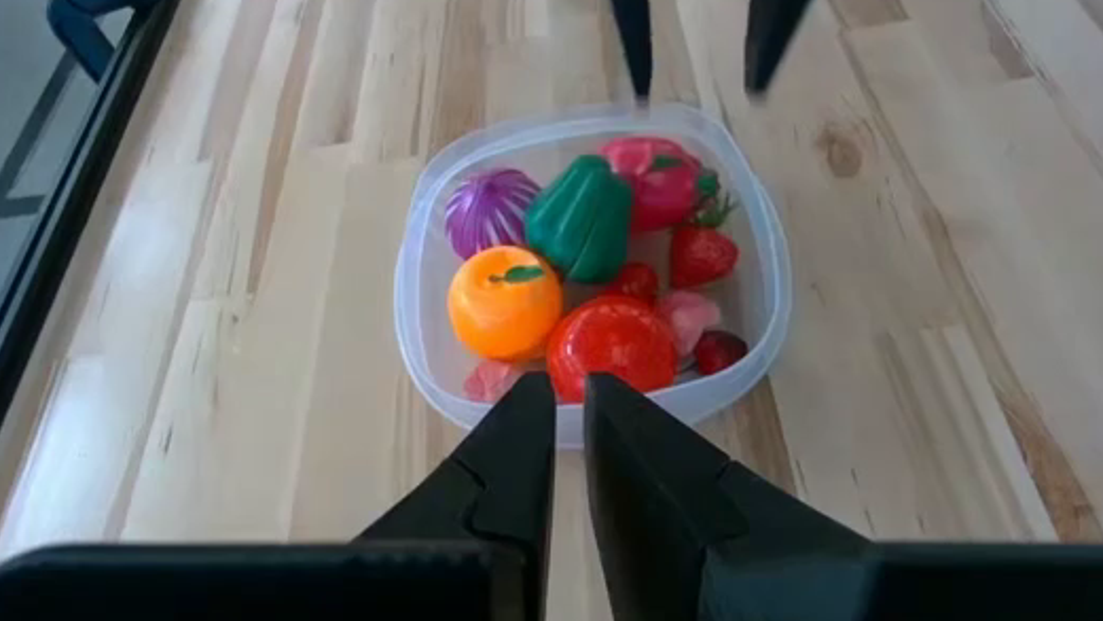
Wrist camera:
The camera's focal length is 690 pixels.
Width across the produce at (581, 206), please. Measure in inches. 2 in
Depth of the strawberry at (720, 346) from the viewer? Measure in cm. 30 cm
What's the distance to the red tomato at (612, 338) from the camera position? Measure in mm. 282 mm
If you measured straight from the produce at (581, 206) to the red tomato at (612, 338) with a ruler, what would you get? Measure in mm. 62 mm
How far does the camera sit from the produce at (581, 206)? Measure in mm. 305 mm
